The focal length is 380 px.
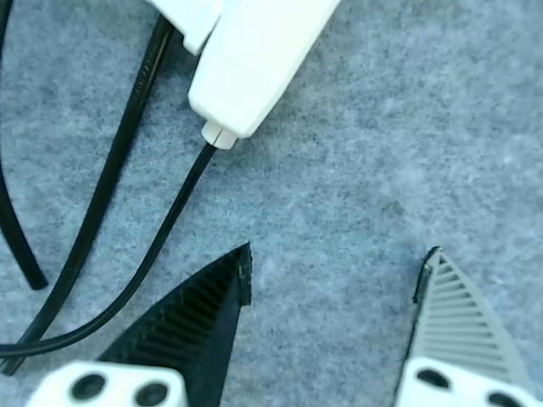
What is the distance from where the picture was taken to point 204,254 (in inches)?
4.96

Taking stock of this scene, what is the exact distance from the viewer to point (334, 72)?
11.3 centimetres

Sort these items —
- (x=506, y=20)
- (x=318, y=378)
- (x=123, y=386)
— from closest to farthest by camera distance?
(x=123, y=386)
(x=506, y=20)
(x=318, y=378)

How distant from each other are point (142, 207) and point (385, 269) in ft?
0.265

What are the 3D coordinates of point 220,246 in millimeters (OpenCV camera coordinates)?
(-17, 14, 125)

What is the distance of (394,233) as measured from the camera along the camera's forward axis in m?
0.120

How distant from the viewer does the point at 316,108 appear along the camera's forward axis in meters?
0.115

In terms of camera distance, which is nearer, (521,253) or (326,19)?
(326,19)

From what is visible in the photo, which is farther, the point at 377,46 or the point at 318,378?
the point at 318,378

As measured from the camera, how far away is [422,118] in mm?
114

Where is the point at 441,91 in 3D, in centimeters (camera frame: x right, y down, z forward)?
(5.0, -3.3, 11.2)

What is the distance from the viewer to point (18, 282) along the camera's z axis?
133mm

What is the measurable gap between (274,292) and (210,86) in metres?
0.069

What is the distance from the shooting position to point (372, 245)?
12.2 centimetres

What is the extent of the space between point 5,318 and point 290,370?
102 millimetres

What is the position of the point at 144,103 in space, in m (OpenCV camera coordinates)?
(-0.038, -0.030, 0.115)

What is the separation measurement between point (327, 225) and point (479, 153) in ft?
0.163

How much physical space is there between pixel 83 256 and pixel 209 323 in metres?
0.058

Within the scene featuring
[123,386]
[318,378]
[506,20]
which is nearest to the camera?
[123,386]

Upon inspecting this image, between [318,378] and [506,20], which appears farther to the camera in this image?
[318,378]

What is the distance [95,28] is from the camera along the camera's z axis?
0.378ft

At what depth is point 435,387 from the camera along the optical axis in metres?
0.074

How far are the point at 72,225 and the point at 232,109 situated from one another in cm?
7.3
